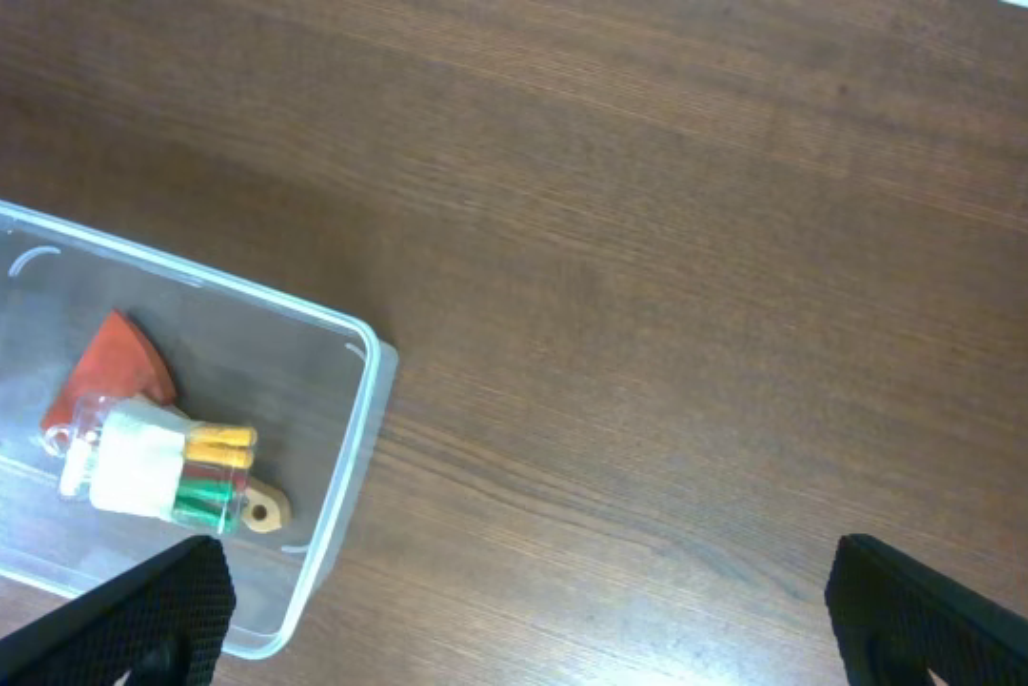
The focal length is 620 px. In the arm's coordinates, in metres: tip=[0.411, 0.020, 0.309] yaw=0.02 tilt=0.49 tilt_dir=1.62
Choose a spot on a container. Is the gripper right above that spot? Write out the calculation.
Container: pixel (282, 364)
Spot straight below the gripper: (528, 423)
Error right in the picture ≈ -0.168 m
Error up in the picture ≈ 0.038 m
Picture right, in the arm's axes = (cos(yaw), sin(yaw)) = (cos(0.02), sin(0.02)) = (1.000, 0.020)
Picture up, in the arm's axes = (-sin(yaw), cos(yaw)) = (-0.020, 1.000)
Move = error right × picture right + error up × picture up = -0.168 × (1.000, 0.020) + 0.038 × (-0.020, 1.000) = (-0.169, 0.035) m
Target = tip + move = (0.411, 0.020) + (-0.169, 0.035) = (0.242, 0.055) m
Distance to move = √((-0.169)² + 0.035²) = 0.173 m
Lined up (within 0.02 m)? 0.173 ≥ 0.02, so no
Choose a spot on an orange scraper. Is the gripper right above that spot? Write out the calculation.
Orange scraper: pixel (120, 368)
Spot straight below the gripper: (528, 423)
Error right in the picture ≈ -0.276 m
Error up in the picture ≈ 0.036 m
Picture right, in the arm's axes = (cos(yaw), sin(yaw)) = (cos(0.02), sin(0.02)) = (1.000, 0.020)
Picture up, in the arm's axes = (-sin(yaw), cos(yaw)) = (-0.020, 1.000)
Move = error right × picture right + error up × picture up = -0.276 × (1.000, 0.020) + 0.036 × (-0.020, 1.000) = (-0.277, 0.030) m
Target = tip + move = (0.411, 0.020) + (-0.277, 0.030) = (0.134, 0.050) m
Distance to move = √((-0.277)² + 0.030²) = 0.279 m
Lined up (within 0.02 m)? 0.279 ≥ 0.02, so no
